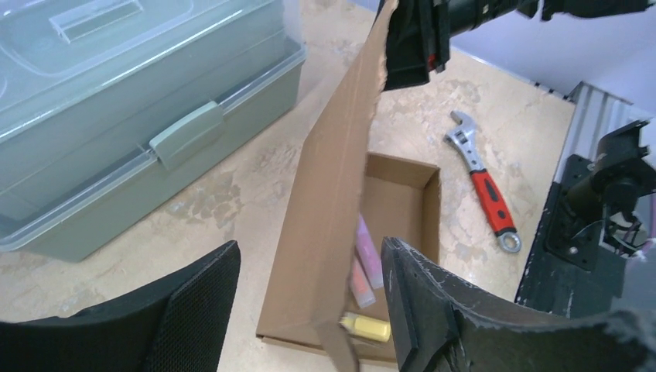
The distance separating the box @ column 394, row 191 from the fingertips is 37.2 cm.
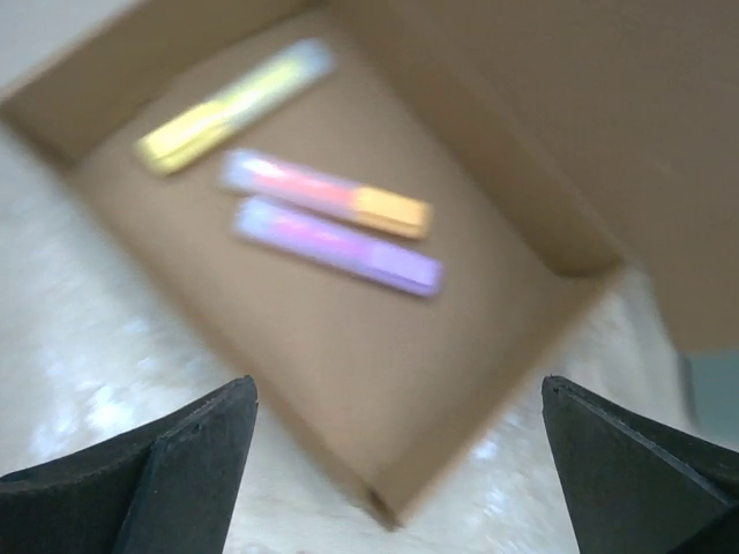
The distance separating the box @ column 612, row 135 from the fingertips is 15.2 cm.
